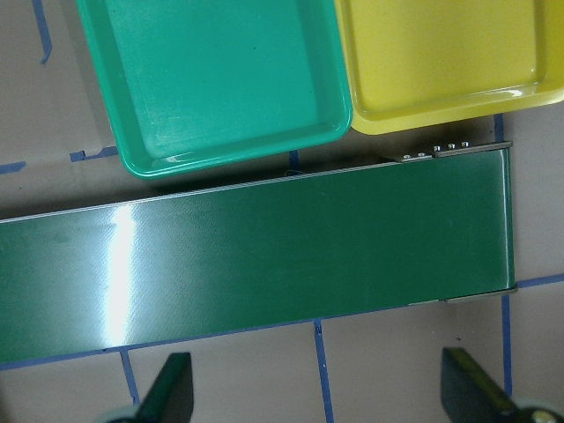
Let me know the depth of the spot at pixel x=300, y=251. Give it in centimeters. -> 41.7 cm
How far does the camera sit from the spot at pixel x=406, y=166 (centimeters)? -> 40.2 cm
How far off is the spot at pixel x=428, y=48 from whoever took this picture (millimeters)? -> 443 mm
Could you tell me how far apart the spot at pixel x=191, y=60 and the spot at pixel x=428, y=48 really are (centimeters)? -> 25.6 cm
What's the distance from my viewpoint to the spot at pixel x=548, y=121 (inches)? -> 18.3 in
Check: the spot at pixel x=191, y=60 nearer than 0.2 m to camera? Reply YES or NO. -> NO
